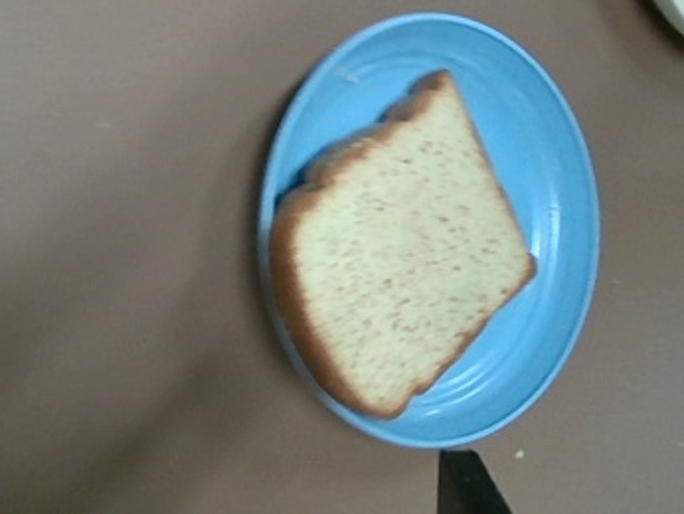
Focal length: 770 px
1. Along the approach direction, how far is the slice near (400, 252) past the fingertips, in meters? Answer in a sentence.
Depth-wise, along the approach, the slice near (400, 252) lies in front of the fingers by 0.17 meters.
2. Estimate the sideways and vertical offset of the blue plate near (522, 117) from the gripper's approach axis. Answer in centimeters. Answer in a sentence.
The in-plane displacement from the gripper axis to the blue plate near (522, 117) amounts to 14 centimeters right and 7 centimeters up.
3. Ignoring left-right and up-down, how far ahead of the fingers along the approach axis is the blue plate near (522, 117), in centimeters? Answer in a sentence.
In the gripper's forward direction, the gap from the tips to the blue plate near (522, 117) measures 23 centimeters.
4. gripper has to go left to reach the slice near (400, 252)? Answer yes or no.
No.
